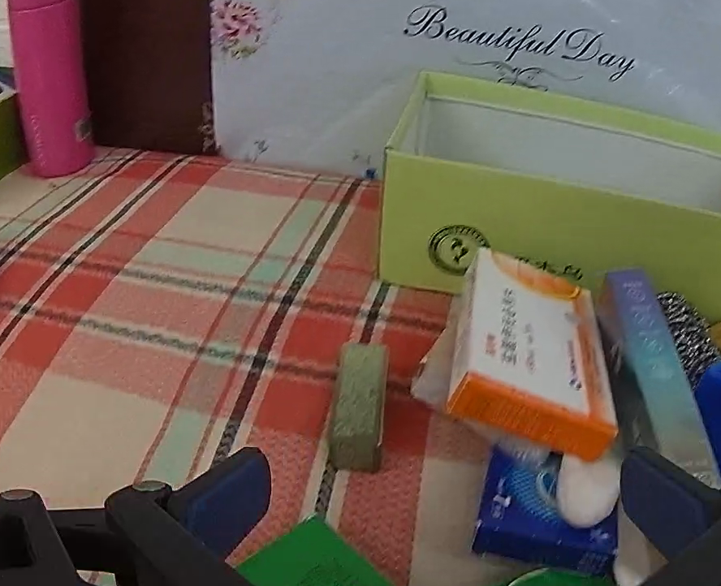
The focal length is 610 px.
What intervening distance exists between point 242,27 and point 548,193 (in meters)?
0.284

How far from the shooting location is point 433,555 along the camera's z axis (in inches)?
9.11

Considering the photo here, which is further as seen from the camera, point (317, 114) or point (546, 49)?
point (317, 114)

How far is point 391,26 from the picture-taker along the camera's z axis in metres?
0.421

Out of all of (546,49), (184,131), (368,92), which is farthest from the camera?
(184,131)

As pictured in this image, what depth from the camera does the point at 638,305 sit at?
0.826 feet

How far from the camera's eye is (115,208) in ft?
1.405

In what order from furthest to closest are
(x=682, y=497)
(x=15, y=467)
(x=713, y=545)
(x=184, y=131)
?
1. (x=184, y=131)
2. (x=15, y=467)
3. (x=682, y=497)
4. (x=713, y=545)

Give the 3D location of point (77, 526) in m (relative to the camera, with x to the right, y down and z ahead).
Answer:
(-0.048, 0.037, 0.086)

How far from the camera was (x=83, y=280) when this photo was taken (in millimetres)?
356

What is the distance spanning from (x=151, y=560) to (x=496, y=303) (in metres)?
0.221

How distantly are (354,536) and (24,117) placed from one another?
0.442 metres

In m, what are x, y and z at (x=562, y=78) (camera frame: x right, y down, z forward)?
(0.149, -0.164, 0.418)

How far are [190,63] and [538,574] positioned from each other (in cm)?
45.3

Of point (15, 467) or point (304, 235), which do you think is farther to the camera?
point (304, 235)

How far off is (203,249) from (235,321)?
7.7cm

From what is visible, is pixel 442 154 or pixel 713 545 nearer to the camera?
pixel 713 545

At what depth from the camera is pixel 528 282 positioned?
0.961 ft

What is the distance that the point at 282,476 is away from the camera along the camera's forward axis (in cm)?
26.1

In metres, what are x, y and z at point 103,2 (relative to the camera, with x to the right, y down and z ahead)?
(-0.233, -0.252, 0.452)

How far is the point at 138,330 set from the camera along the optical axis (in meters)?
0.325

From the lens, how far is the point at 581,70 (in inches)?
16.14

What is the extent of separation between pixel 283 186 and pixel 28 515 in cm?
40.2
